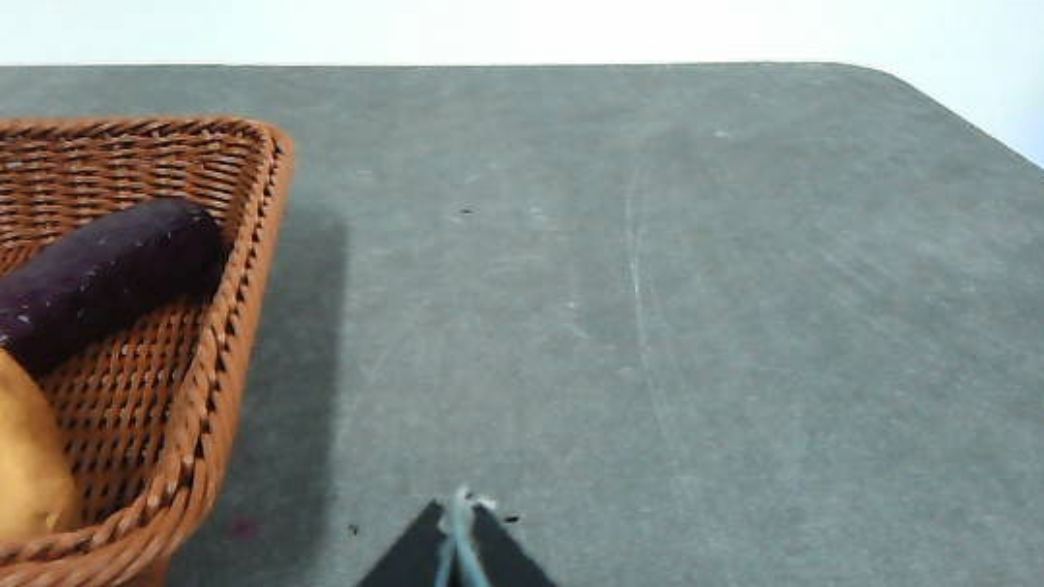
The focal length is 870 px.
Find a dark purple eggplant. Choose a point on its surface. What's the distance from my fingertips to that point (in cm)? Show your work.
Where the fingertips would meet: at (463, 520), depth ~ 13.4 cm
Dark purple eggplant: at (153, 252), depth ~ 35.2 cm
Forward = object depth - fingertip depth = 35.2 - 13.4 = 21.8 cm
Right of the fingertips ~ -12.5 cm
Down from the fingertips ~ -6.6 cm
Straight-line distance = sqrt(forward**2 + right**2 + down**2) = sqrt(21.8**2 + (-12.5)**2 + (-6.6)**2) = 26.0 cm
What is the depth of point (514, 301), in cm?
41.1
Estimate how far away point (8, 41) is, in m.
0.672
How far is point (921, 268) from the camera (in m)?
0.442
